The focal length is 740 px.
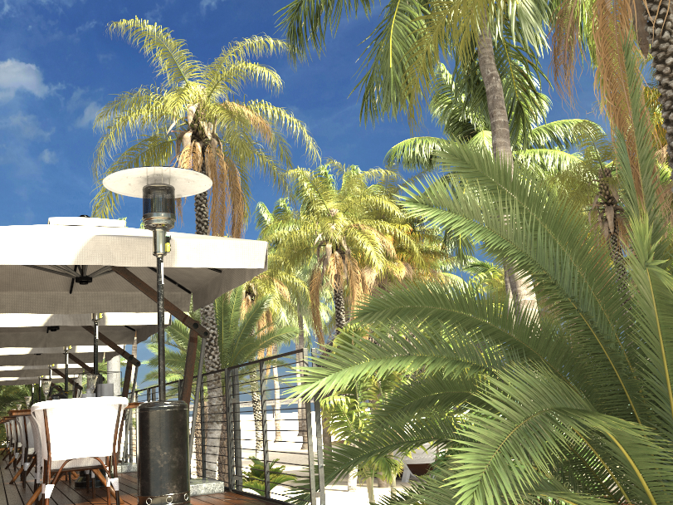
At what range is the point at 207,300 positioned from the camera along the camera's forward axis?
7138 millimetres

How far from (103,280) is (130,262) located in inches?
85.1

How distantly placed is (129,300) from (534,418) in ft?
16.3

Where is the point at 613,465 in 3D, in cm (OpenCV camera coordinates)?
(184, 141, 487)

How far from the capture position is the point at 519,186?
5479mm

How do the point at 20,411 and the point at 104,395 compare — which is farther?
the point at 104,395

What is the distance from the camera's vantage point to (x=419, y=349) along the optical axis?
15.5 feet

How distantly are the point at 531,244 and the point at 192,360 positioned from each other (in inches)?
124

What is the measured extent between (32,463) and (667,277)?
26.3 ft

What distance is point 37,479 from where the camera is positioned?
6.05 metres

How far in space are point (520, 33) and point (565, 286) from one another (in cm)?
1108

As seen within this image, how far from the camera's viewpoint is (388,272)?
23.3m

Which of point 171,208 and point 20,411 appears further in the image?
point 20,411

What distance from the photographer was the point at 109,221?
19.7 feet

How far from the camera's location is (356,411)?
45.1 feet

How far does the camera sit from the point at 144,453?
172 inches

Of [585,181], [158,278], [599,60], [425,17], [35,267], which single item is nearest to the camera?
[158,278]

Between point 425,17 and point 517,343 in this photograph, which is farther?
point 425,17

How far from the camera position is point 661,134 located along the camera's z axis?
61.3 feet

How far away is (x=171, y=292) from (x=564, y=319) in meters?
3.93

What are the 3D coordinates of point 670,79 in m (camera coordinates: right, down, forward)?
(3.34, -1.73, 7.31)

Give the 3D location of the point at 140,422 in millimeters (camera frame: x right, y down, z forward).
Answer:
(-1176, 1019, 4438)

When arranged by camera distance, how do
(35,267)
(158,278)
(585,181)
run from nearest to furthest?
(158,278) < (35,267) < (585,181)
